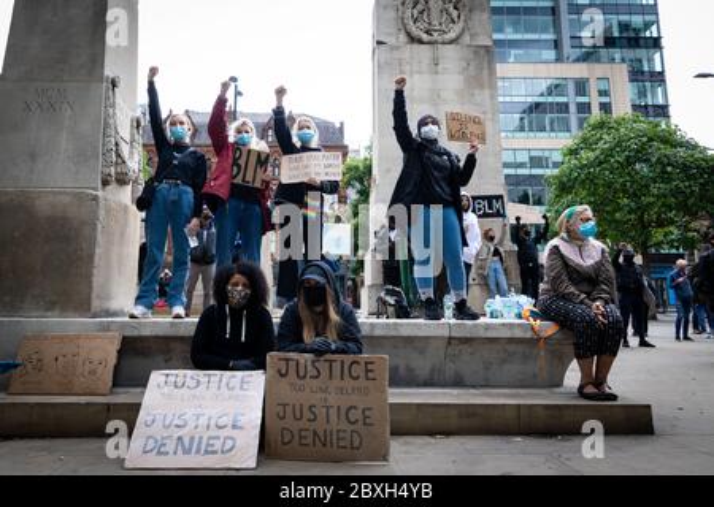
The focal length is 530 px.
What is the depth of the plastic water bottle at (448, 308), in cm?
599.2
